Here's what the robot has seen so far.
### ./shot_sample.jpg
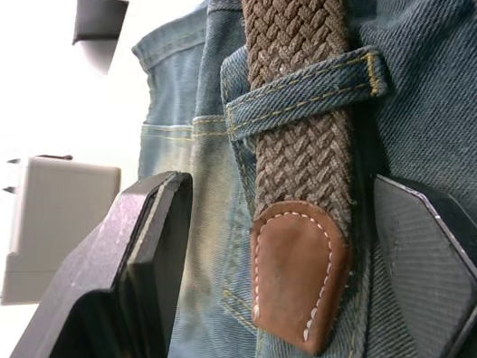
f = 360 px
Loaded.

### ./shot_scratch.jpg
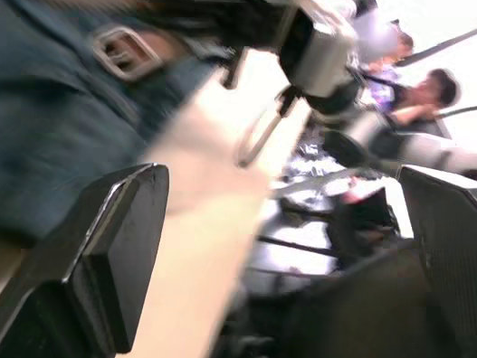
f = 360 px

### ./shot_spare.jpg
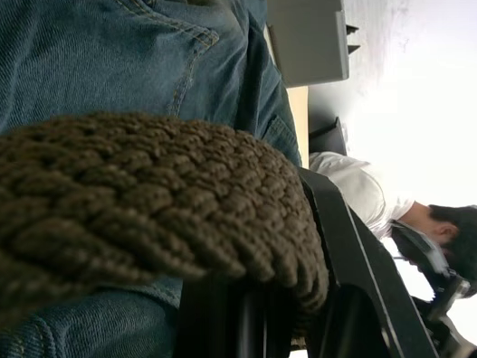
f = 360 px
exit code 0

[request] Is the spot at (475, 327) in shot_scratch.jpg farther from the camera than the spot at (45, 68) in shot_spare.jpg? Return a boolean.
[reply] false
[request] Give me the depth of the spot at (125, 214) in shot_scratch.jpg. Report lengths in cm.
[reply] 6.9
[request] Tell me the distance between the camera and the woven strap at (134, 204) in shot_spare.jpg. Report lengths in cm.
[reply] 5.6
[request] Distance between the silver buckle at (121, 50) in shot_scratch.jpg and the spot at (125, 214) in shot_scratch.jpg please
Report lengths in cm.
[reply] 25.2
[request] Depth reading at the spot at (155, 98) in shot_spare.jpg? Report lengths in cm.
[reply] 21.4
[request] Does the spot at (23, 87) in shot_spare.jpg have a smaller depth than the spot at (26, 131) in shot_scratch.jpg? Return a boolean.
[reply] true
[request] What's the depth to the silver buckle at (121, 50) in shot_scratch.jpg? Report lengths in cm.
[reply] 28.5
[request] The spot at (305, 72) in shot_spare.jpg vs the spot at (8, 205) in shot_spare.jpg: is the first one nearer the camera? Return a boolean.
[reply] false
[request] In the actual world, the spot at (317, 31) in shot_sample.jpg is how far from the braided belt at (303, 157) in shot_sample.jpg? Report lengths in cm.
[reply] 3.6
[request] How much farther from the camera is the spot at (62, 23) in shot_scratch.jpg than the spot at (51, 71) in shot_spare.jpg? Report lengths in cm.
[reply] 10.5
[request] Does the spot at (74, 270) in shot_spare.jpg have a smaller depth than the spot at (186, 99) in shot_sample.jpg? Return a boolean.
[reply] true
